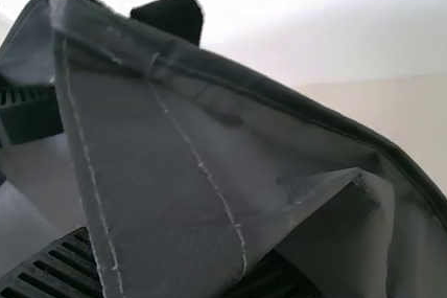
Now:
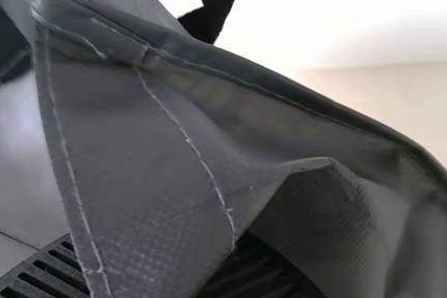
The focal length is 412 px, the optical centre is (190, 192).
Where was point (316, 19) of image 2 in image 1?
[319, 34]
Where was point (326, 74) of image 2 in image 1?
[331, 85]
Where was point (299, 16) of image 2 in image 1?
[302, 31]
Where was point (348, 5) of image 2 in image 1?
[347, 20]
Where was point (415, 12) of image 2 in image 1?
[410, 25]
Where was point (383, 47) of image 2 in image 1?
[384, 58]
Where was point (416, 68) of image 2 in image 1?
[417, 77]
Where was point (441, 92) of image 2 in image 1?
[441, 100]
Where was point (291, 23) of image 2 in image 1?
[295, 38]
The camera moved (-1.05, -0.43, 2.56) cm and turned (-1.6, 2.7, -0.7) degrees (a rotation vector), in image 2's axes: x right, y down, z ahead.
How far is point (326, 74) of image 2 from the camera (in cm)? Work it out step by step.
Match in image 1: (331, 85)
Lens distortion: small
With the camera's turn undone = (331, 85) rotated by (1.6, -2.7, 0.7) degrees = (312, 76)
Shift in x = 312 - 326 = -14 px
Pixels from centre = 312 - 190 = 122 px
Depth = (focal length * move right - pixels from centre * move ahead) / shift = (412 * (-1.05) - 122 * 2.56) / (-14) = (-432.6 - 312.32) / (-14) = -744.92 / (-14) = 53.2 cm
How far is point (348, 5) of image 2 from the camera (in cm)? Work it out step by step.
Match in image 1: (347, 20)
Lens distortion: small
With the camera's turn undone = (347, 20) rotated by (1.6, -2.7, 0.7) degrees = (329, 11)
Shift in x = 329 - 348 = -19 px
Pixels from centre = 329 - 190 = 139 px
Depth = (focal length * move right - pixels from centre * move ahead) / shift = (412 * (-1.05) - 139 * 2.56) / (-19) = (-432.6 - 355.84) / (-19) = -788.44 / (-19) = 41.5 cm
